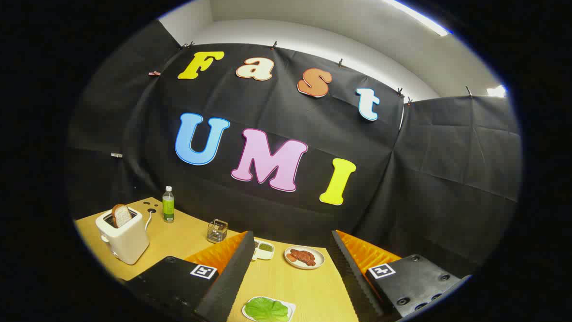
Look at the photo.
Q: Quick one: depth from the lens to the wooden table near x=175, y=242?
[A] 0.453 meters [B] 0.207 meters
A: A
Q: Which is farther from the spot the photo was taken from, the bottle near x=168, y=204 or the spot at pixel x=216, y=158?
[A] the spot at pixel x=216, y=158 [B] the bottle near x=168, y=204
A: A
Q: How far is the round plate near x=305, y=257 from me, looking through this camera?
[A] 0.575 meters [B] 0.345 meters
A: A
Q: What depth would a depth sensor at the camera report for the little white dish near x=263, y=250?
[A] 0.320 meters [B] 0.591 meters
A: B
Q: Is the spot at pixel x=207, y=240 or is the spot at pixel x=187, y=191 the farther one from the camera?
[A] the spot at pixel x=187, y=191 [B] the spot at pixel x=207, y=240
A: A
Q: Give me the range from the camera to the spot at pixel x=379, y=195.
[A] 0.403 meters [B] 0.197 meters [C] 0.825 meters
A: C
